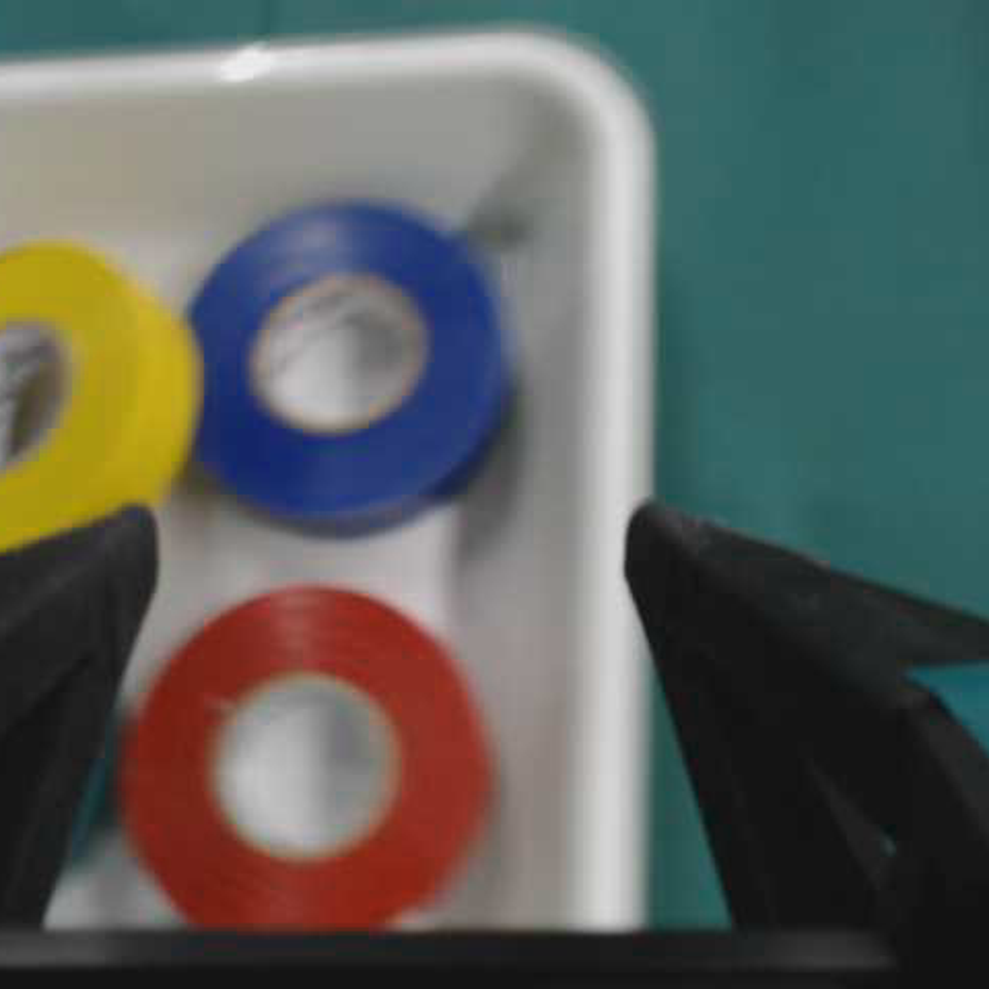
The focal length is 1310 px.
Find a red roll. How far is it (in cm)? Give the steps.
Position in the image: (343, 637)
Endpoints: (122, 754), (487, 760)
Size in pixels = √((487 − 122)² + (760 − 754)²) = 365 px
Actual size ≈ 7.3 cm
Depth = focal length × actual size / size in pixels = 1310 × 7.3 / 365 = 26.2 cm
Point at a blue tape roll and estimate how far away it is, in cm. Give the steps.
Position in the image: (353, 479)
Endpoints: (343, 205), (357, 528)
Size in pixels = √((357 − 343)² + (528 − 205)²) = 323 px
Actual size ≈ 7.2 cm
Depth = focal length × actual size / size in pixels = 1310 × 7.2 / 323 = 29.2 cm
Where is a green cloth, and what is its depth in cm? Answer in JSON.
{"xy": [843, 139], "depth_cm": 29.9}
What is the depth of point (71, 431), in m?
0.271
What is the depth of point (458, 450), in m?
0.271
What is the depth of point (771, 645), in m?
0.116
